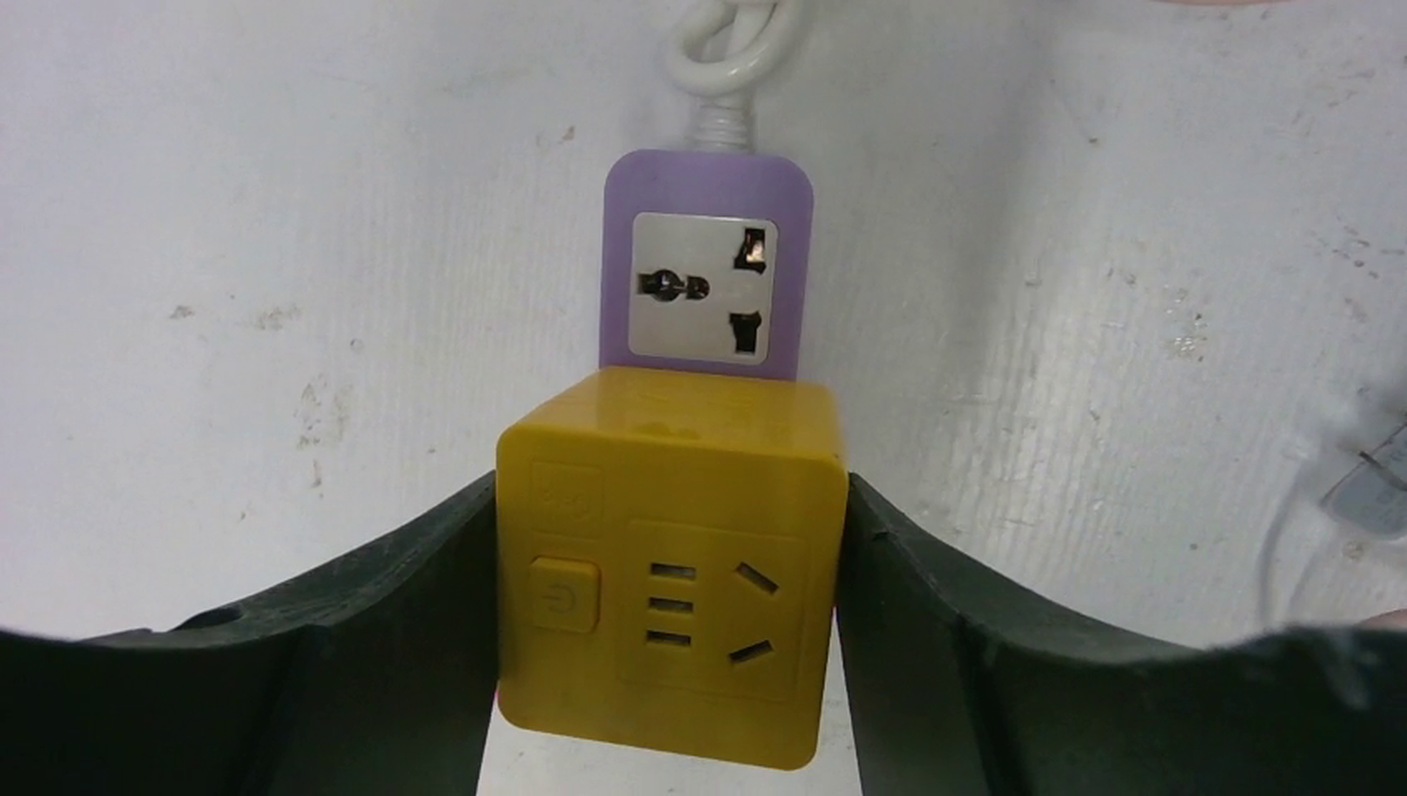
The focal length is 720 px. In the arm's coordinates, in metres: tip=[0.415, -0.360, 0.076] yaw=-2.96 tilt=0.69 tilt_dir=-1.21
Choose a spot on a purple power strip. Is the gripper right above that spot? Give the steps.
Purple power strip: at (704, 184)
Where the gripper would land: (674, 488)
Gap right in the image ≈ 0.001 m
Gap up in the image ≈ 0.063 m
Image right, in the arm's axes = (cos(yaw), sin(yaw)) = (cos(-2.96), sin(-2.96)) = (-0.984, -0.181)
Image up, in the arm's axes = (-sin(yaw), cos(yaw)) = (0.181, -0.984)
Move = gap right × image right + gap up × image up = 0.001 × (-0.984, -0.181) + 0.063 × (0.181, -0.984) = (0.010, -0.062) m
New position = tip + move = (0.415, -0.360) + (0.010, -0.062) = (0.425, -0.422) m
Distance to move = √(0.010² + (-0.062)²) = 0.063 m
Lined up (within 0.02 m)? 0.063 ≥ 0.02, so no
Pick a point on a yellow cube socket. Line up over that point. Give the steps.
Yellow cube socket: at (664, 630)
Where the gripper would land: (674, 488)
Gap right in the image ≈ 0.004 m
Gap up in the image ≈ -0.015 m
Image right, in the arm's axes = (cos(yaw), sin(yaw)) = (cos(-2.96), sin(-2.96)) = (-0.984, -0.181)
Image up, in the arm's axes = (-sin(yaw), cos(yaw)) = (0.181, -0.984)
Move = gap right × image right + gap up × image up = 0.004 × (-0.984, -0.181) + (-0.015) × (0.181, -0.984) = (-0.007, 0.014) m
New position = tip + move = (0.415, -0.360) + (-0.007, 0.014) = (0.408, -0.346) m
Distance to move = √((-0.007)² + 0.014²) = 0.016 m
Already lined up (within 0.02 m)? 0.016 < 0.02, so yes
